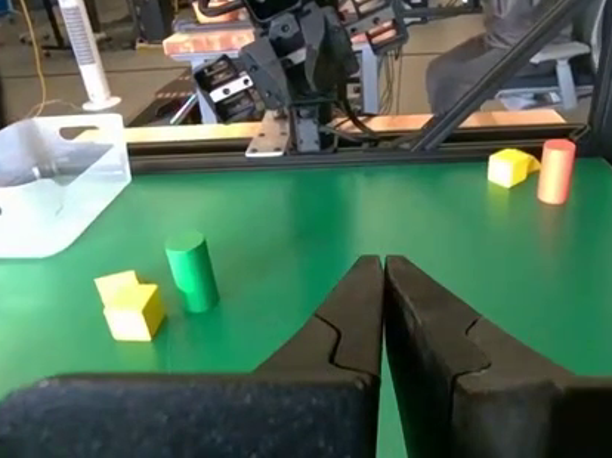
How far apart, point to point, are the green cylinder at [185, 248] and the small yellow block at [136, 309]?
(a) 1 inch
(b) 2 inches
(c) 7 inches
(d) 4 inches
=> b
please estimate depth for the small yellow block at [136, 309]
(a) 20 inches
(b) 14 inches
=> b
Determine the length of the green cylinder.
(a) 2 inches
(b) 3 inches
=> b
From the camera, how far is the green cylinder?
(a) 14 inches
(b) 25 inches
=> a
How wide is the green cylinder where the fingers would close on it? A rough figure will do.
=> 1 inch
